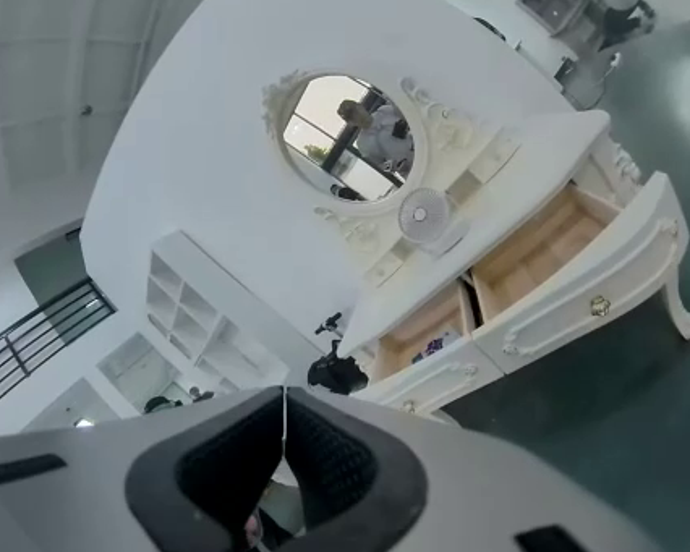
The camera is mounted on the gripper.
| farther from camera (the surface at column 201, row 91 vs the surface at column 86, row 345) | The surface at column 86, row 345 |
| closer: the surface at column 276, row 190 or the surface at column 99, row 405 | The surface at column 276, row 190 |
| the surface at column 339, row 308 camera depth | 51.6 in |
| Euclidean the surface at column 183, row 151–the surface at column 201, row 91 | 14.3 in |
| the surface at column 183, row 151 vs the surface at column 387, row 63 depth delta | 15.4 in |
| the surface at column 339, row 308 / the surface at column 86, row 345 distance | 140.8 in |
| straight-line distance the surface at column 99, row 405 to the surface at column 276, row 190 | 156.3 in |
